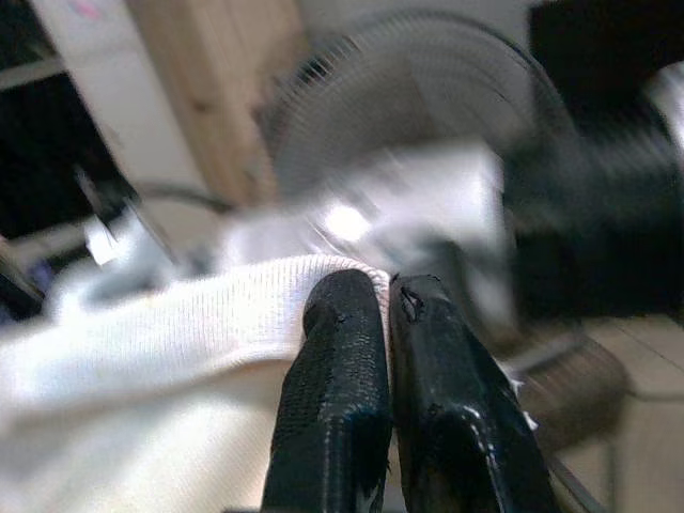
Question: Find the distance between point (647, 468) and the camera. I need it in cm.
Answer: 82.5 cm.

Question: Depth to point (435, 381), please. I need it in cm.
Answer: 6.3 cm.

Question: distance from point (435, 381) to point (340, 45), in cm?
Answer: 52.8 cm.

